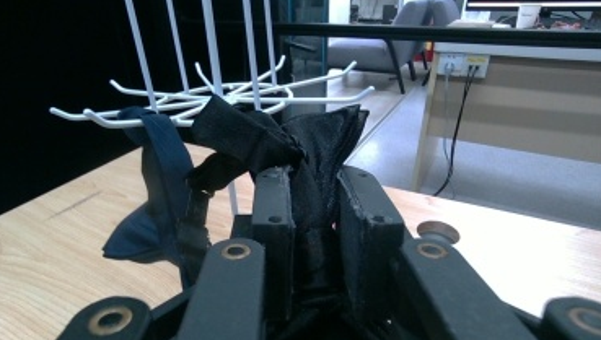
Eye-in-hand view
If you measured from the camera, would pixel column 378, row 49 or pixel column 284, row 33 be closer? Pixel column 284, row 33.
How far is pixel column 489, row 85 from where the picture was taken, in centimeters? 131.7 cm.
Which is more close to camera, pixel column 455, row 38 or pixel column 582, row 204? Pixel column 455, row 38.
